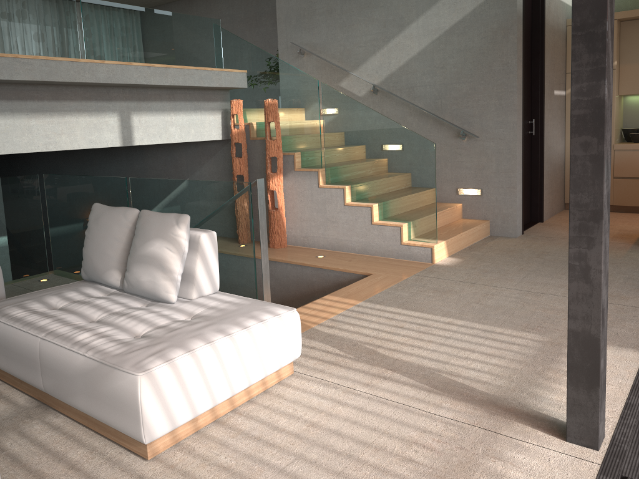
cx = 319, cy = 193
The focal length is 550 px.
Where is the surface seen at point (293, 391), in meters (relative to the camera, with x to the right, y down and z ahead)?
(-0.13, 1.00, 2.79)

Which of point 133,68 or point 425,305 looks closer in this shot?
point 425,305

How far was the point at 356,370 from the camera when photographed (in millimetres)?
2988

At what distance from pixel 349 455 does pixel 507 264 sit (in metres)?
3.21

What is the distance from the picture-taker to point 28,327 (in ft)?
8.98

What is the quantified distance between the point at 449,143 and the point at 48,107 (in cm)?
417

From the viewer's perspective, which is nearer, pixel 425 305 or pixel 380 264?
pixel 425 305

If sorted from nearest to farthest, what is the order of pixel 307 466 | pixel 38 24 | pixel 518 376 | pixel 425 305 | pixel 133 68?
pixel 307 466 → pixel 518 376 → pixel 425 305 → pixel 38 24 → pixel 133 68

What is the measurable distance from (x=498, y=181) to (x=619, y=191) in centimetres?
225

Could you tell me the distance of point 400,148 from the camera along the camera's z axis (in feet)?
17.3

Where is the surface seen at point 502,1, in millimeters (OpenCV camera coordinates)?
(1933, -2024, 5819)

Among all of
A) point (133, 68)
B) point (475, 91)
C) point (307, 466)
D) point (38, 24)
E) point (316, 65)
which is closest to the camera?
point (307, 466)

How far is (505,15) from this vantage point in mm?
5818

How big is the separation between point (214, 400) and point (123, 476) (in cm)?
46

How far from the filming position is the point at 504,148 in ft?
19.7

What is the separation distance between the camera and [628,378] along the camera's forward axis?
9.07 ft

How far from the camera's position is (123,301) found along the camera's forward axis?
122 inches

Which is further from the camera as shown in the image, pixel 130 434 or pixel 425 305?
pixel 425 305

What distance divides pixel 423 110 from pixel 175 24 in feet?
9.48

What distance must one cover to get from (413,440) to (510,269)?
284 cm

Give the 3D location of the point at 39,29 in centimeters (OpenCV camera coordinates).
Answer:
(-234, -136, 459)

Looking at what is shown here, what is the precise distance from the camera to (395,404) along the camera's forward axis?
2615 mm

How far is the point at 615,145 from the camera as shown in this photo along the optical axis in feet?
23.5
